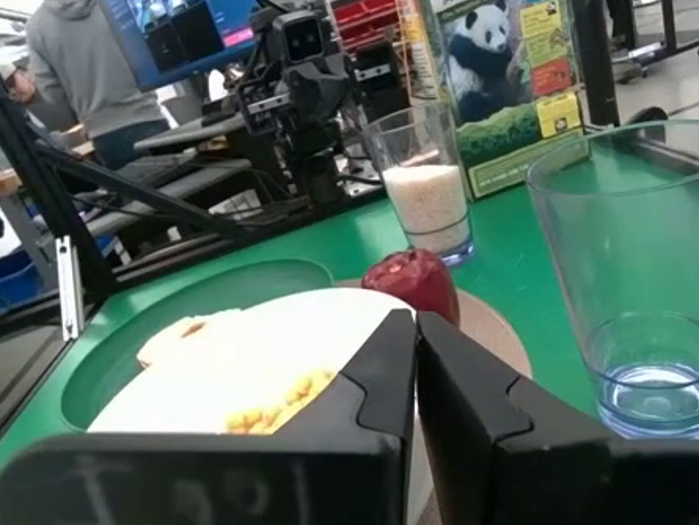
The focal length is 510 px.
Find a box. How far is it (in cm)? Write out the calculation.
Position in the image: (484, 13)
Edge pixels: (409, 83), (573, 58)
Apparent span = √((573 − 409)² + (83 − 58)²) = 166 px
Physical span ≈ 20.0 cm
Depth = focal length × physical span ÷ apparent span = 510 × 20.0 ÷ 166 = 61.4 cm
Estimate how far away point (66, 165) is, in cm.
71.6
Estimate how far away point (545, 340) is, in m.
0.365
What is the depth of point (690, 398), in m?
0.237
